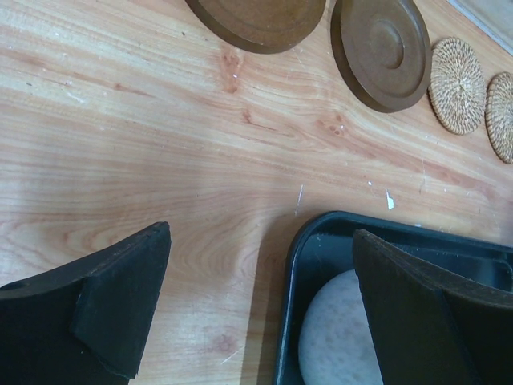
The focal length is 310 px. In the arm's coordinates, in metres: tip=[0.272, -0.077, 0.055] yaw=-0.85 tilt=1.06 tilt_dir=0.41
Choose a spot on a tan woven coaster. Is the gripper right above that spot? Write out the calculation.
Tan woven coaster: at (457, 87)
Spot straight below the gripper: (223, 232)
Error right in the picture: about 0.234 m
Error up in the picture: about 0.146 m
Picture right, in the arm's axes = (cos(yaw), sin(yaw)) = (cos(-0.85), sin(-0.85)) = (0.660, -0.751)
Picture up, in the arm's axes = (-sin(yaw), cos(yaw)) = (0.751, 0.660)
Move = error right * picture right + error up * picture up = 0.234 * (0.660, -0.751) + 0.146 * (0.751, 0.660) = (0.264, -0.079) m
New position = tip + move = (0.272, -0.077) + (0.264, -0.079) = (0.536, -0.156) m
Distance to move = sqrt(0.264^2 + (-0.079)^2) = 0.276 m
Lined up (within 0.02 m)? 0.276 >= 0.02, so no
